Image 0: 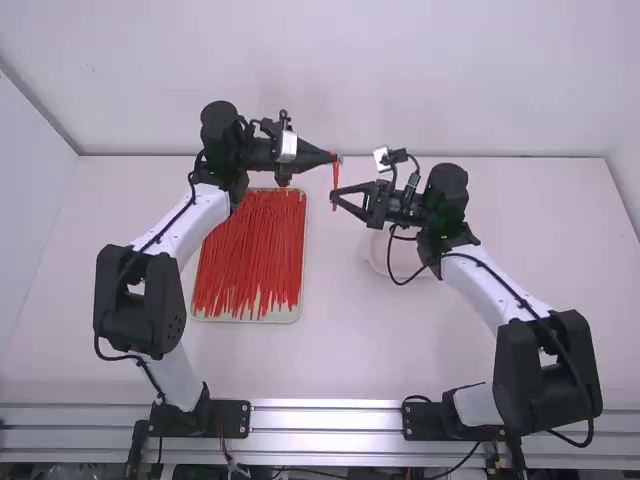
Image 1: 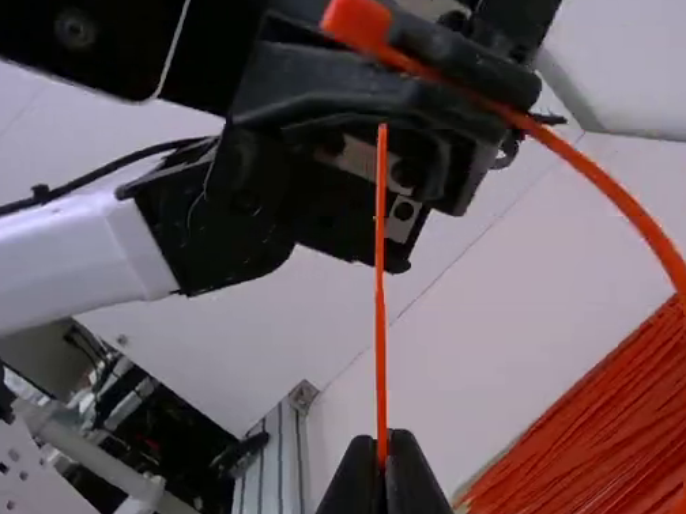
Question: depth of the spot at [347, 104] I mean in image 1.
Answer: 8.5 centimetres

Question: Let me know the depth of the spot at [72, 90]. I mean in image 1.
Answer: 74.4 centimetres

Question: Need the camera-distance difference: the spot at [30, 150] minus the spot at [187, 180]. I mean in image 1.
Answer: 53.3 centimetres

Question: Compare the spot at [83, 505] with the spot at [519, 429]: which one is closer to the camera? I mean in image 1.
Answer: The spot at [83, 505]

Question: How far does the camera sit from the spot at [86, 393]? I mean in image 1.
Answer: 187.1 centimetres

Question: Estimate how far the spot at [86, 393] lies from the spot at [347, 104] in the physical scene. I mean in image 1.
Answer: 204.9 centimetres

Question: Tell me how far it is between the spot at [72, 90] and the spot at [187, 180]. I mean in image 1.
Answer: 62.9 centimetres

